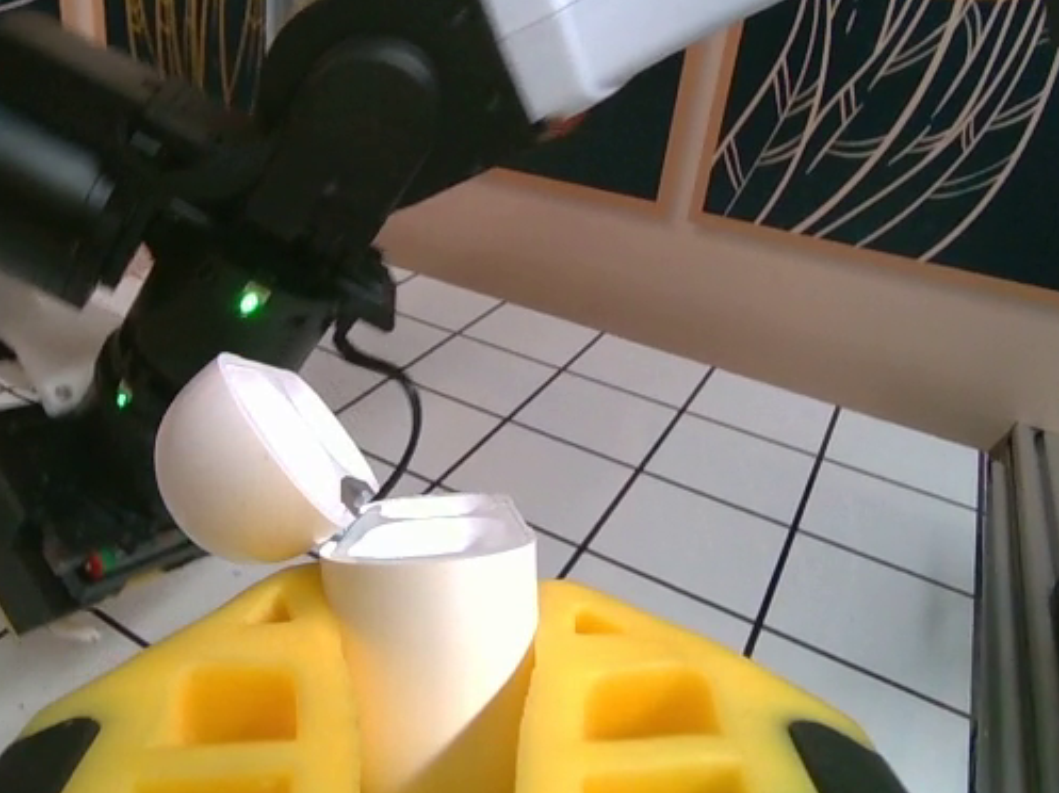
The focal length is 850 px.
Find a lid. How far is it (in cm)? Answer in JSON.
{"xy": [265, 476], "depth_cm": 7.6}
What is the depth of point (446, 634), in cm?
7.2
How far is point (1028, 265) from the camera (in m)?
0.628
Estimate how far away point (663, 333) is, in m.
0.800
